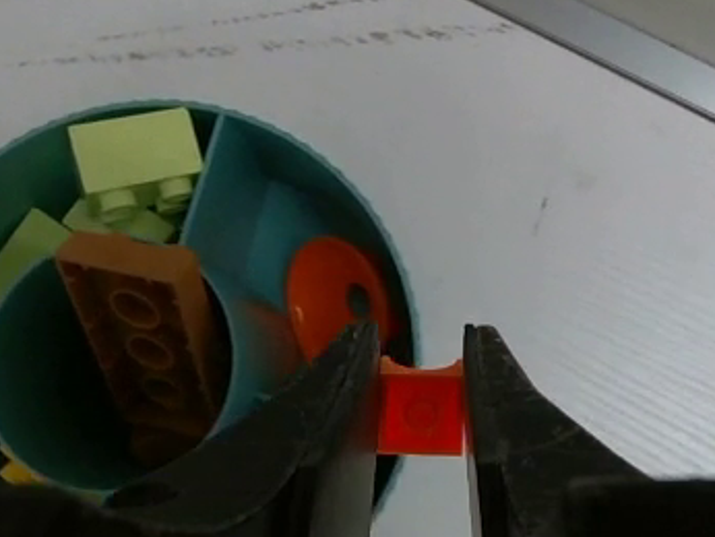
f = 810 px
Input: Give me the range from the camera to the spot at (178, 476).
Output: 8 cm, roughly.
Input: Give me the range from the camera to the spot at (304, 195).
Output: 30 cm, roughly.
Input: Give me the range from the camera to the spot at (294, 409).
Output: 10 cm, roughly.
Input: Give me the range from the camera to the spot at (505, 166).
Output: 32 cm, roughly.
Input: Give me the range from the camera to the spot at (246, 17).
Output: 34 cm, roughly.
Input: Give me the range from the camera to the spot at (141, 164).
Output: 23 cm, roughly.
